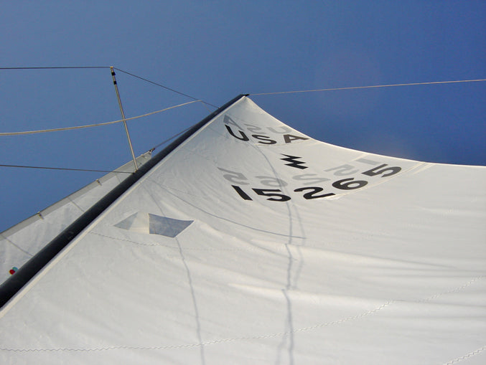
In camera coordinates, the lightning bolt class insignia has a depth of 13 feet.
